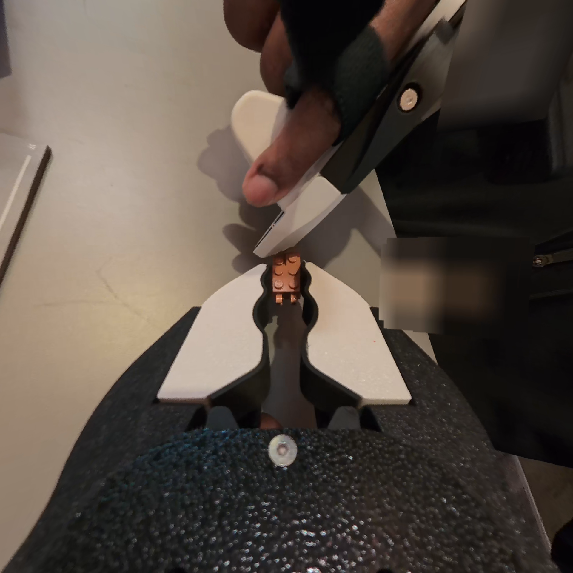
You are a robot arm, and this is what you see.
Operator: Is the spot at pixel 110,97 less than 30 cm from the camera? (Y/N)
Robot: Y.
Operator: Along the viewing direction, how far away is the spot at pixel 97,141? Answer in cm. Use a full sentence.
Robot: In camera coordinates, the spot at pixel 97,141 has a depth of 14.9 cm.
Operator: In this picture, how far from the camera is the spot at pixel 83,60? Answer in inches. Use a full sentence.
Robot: Relative to the camera, the spot at pixel 83,60 sits at a depth of 6.4 in.
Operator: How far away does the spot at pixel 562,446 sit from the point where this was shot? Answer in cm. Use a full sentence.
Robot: The z-distance from the camera to the spot at pixel 562,446 is 19.7 cm.
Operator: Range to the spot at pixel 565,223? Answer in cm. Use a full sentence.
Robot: The spot at pixel 565,223 lies at roughly 19.4 cm from the camera.
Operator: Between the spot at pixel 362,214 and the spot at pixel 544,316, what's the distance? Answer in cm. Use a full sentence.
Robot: Going straight from the spot at pixel 362,214 to the spot at pixel 544,316 covers 17.2 cm.
